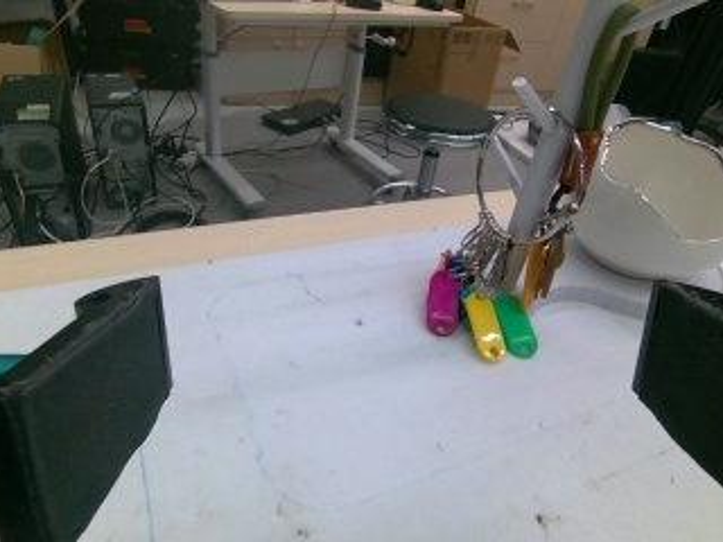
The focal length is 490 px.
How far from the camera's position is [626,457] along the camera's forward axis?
0.895 feet

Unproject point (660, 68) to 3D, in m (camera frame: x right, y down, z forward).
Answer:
(1.639, -1.108, 2.694)

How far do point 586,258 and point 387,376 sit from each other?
0.722ft

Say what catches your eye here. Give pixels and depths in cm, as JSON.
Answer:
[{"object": "slanted white peg", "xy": [541, 193], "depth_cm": 31.0}, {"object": "bowl", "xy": [672, 204], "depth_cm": 41.9}, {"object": "keys", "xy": [489, 306], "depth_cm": 33.3}]

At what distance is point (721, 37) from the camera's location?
1.15 meters

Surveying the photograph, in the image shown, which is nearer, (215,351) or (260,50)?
(215,351)

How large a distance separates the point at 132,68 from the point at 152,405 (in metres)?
2.73

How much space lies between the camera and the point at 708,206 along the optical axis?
1.313 ft

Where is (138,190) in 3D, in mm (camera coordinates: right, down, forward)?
(-709, -255, 1546)

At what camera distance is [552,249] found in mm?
312

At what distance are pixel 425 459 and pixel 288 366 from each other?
3.77 inches

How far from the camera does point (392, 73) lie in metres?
2.49

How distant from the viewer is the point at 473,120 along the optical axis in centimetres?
131.3

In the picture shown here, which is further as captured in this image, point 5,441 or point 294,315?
point 294,315

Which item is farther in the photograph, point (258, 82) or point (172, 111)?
point (172, 111)

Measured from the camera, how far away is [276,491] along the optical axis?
23.1cm

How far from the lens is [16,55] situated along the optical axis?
1832 mm

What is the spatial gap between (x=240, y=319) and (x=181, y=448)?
0.10 m
